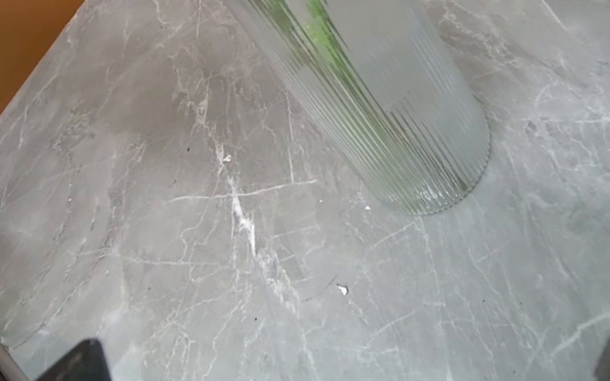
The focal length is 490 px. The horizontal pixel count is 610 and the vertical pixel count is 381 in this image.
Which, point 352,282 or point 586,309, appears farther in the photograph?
point 352,282

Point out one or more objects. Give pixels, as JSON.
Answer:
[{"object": "ribbed glass vase", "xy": [352, 53]}]

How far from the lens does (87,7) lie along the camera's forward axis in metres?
0.652

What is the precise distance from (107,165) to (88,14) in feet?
0.870

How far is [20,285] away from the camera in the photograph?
483mm

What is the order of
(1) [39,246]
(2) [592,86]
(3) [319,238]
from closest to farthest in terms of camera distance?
(2) [592,86] → (3) [319,238] → (1) [39,246]

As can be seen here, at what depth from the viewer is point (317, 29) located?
187 millimetres

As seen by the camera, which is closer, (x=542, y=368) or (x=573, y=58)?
(x=542, y=368)

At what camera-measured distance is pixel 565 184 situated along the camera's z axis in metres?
0.263

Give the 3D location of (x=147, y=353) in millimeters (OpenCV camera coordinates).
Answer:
(-105, 99, 378)

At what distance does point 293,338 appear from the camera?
0.322m

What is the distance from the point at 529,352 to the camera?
25.0 cm

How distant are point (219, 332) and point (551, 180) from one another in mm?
226

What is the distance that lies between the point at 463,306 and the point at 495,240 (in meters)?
0.037

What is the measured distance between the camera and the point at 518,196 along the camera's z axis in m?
0.276

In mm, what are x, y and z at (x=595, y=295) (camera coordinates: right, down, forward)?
(142, 47, 241)

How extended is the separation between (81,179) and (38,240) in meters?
0.060

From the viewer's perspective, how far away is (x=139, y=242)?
1.393ft
